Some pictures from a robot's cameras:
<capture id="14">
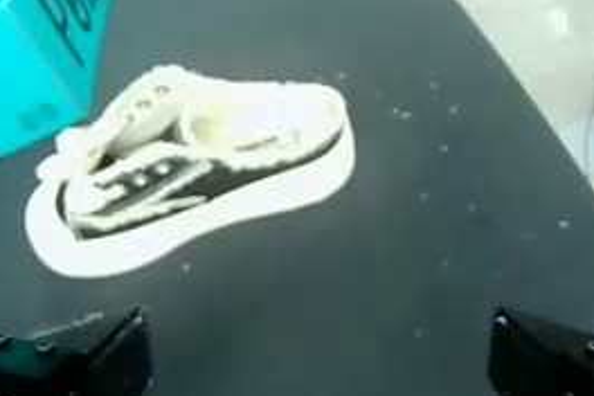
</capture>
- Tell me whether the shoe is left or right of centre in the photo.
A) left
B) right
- A
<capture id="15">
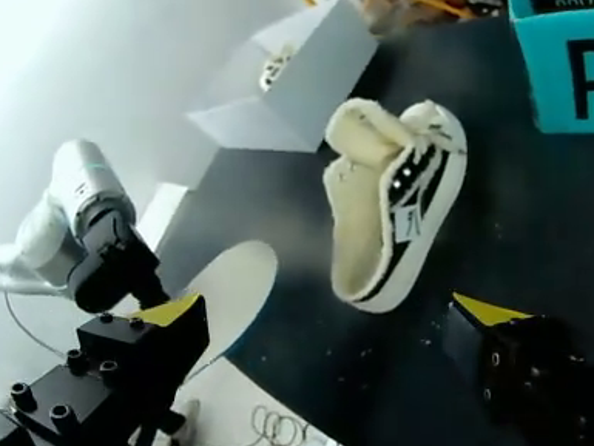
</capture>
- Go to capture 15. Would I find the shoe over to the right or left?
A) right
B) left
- A
